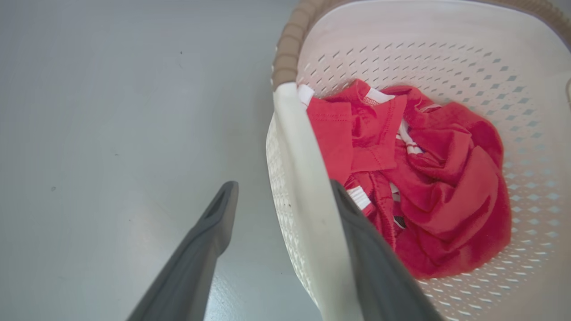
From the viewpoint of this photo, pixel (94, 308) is 15 centimeters away.
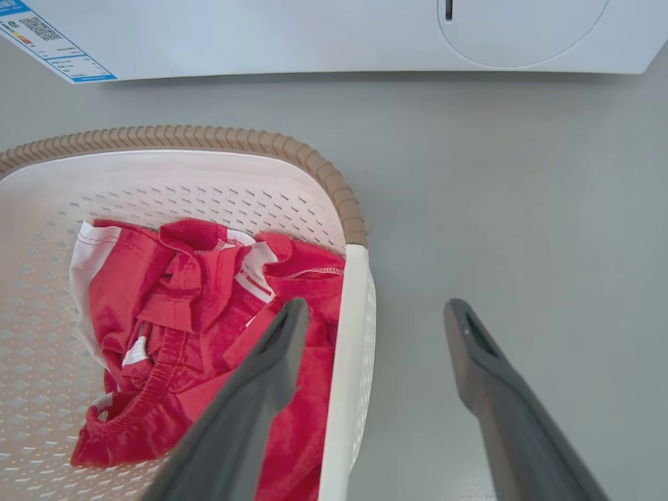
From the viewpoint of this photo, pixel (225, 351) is 23 centimeters away.
